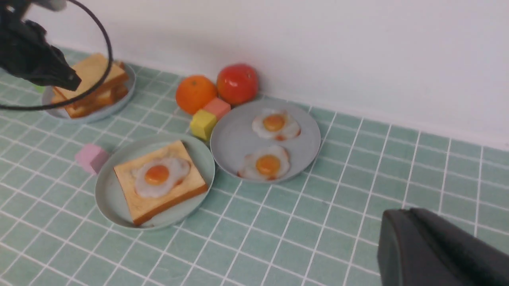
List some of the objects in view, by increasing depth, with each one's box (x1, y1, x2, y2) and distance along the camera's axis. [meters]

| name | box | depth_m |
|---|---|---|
| bread slice | [114, 141, 208, 226] | 0.532 |
| fried egg | [134, 158, 190, 198] | 0.556 |
| gray plate | [95, 133, 215, 230] | 0.568 |
| fried egg | [237, 145, 290, 181] | 0.588 |
| pink cube | [75, 144, 109, 174] | 0.594 |
| yellow cube | [190, 109, 218, 141] | 0.628 |
| gray plate | [210, 99, 321, 183] | 0.643 |
| fried egg | [252, 109, 301, 141] | 0.648 |
| red tomato | [217, 64, 258, 106] | 0.648 |
| orange fruit | [175, 75, 218, 115] | 0.654 |
| pink cube | [203, 98, 231, 121] | 0.654 |
| gray plate | [42, 64, 136, 124] | 0.713 |

